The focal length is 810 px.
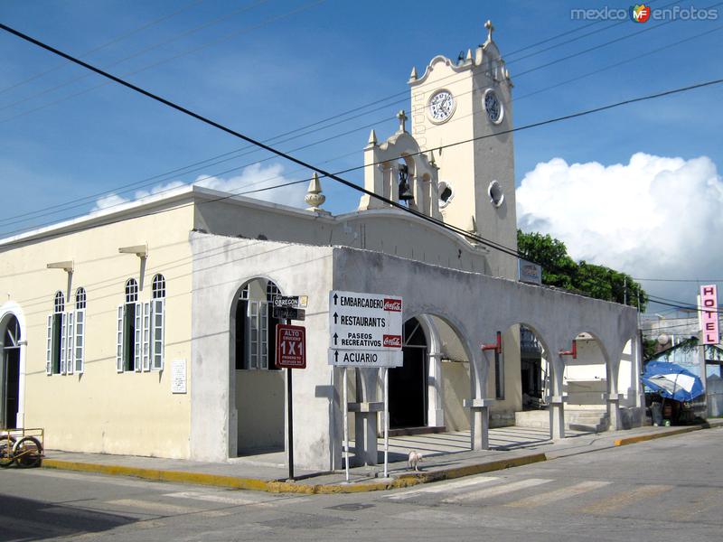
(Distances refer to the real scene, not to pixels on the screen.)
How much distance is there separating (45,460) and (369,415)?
8665 mm

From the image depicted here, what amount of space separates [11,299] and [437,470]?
52.5 feet

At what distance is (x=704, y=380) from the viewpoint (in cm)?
3372

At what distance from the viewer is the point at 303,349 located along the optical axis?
48.6ft

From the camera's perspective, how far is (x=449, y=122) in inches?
1259

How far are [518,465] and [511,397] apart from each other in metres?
12.5

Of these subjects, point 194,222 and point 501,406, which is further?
point 501,406

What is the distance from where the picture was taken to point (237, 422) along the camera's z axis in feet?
60.2

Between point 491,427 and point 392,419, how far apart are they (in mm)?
5711

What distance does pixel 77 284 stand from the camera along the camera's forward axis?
22250 millimetres

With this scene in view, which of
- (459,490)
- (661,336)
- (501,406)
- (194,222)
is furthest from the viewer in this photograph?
(661,336)

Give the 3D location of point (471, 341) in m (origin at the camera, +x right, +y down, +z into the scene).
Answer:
(2.66, 1.70, 19.53)

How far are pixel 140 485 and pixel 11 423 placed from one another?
1196 centimetres

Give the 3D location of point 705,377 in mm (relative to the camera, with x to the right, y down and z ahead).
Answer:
(14527, 4486, 34094)

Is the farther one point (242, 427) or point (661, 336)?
point (661, 336)

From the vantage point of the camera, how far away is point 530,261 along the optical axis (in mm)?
30125

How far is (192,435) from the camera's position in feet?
59.2

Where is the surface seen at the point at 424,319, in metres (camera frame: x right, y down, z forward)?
(1.97, 1.51, 25.27)

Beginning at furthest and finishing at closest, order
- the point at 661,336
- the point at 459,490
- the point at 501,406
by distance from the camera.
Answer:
the point at 661,336 > the point at 501,406 > the point at 459,490

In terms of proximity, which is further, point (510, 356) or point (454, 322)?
point (510, 356)

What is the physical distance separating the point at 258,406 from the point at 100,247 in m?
6.20

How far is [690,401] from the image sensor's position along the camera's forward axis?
30.4 metres

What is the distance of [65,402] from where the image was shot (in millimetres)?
22125
